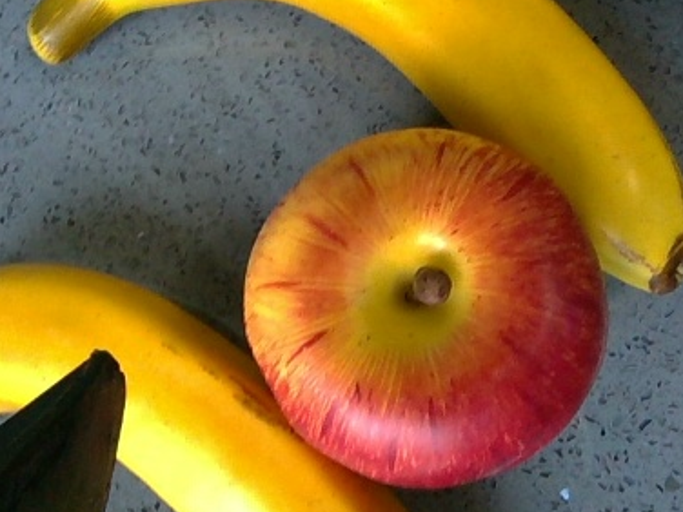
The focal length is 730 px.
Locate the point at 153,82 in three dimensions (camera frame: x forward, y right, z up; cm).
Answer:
(22.7, -5.9, 5.5)

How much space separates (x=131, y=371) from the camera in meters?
0.163

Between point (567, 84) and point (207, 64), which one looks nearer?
point (567, 84)

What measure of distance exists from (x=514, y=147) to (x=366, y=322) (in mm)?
66

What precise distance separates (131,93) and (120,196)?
34 mm

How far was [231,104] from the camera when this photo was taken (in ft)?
0.724

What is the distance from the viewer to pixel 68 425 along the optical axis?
84 mm

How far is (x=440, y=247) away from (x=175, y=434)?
7.1cm

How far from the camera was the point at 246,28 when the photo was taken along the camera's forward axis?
0.742ft

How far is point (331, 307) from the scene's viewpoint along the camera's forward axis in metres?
0.136

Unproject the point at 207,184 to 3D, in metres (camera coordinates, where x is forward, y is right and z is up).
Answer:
(0.216, -0.040, 0.022)

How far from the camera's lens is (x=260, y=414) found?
0.527 feet

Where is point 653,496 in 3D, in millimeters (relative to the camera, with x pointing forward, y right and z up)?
(178, 76, -59)

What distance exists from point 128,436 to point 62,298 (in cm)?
3.7

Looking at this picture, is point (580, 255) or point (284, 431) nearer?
point (580, 255)

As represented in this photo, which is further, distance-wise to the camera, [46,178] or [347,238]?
[46,178]

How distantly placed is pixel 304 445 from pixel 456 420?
4.4 cm

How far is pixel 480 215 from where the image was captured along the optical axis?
0.442 feet

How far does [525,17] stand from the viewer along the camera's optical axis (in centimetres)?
17.4

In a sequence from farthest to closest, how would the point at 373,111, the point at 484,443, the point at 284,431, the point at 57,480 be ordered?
1. the point at 373,111
2. the point at 284,431
3. the point at 484,443
4. the point at 57,480

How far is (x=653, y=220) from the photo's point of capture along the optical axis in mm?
164

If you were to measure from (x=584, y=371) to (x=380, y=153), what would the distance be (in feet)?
0.182

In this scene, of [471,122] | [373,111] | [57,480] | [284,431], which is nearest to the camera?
[57,480]
